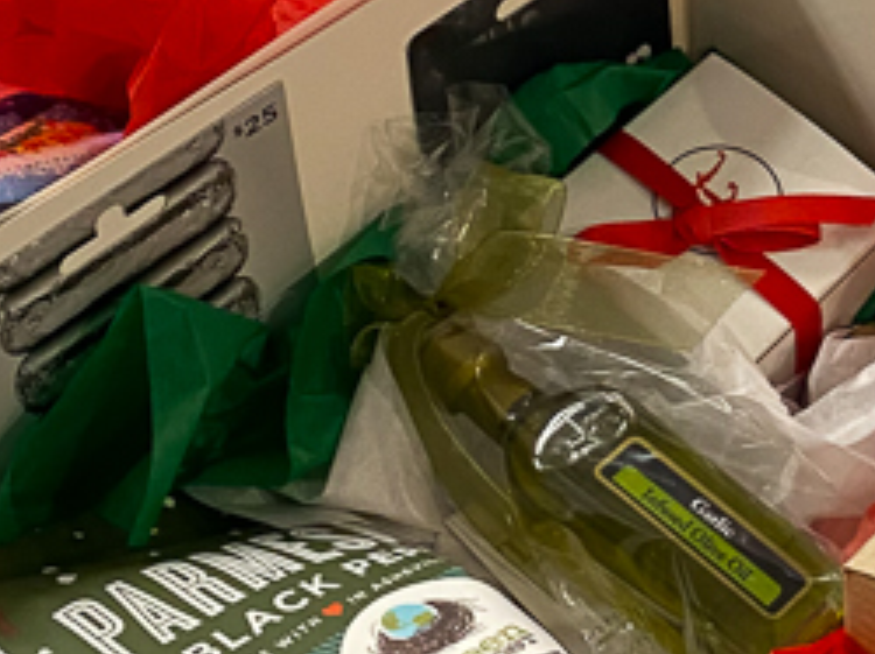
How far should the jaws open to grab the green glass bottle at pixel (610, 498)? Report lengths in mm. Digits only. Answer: 48
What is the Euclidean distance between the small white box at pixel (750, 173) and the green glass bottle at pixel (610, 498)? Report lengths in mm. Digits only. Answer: 112
